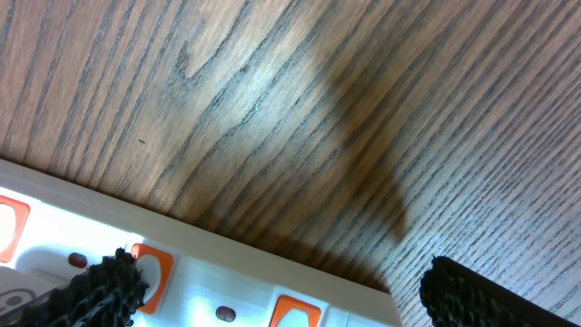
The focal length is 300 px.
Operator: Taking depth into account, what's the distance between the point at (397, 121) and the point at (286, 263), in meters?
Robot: 0.07 meters.
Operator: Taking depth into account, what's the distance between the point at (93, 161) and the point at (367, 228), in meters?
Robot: 0.11 meters.
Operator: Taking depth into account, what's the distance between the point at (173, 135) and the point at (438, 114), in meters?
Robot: 0.09 meters.
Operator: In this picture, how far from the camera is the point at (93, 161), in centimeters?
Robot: 12 centimeters.
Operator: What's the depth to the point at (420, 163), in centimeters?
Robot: 10 centimeters.
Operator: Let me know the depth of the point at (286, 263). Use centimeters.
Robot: 11 centimeters.
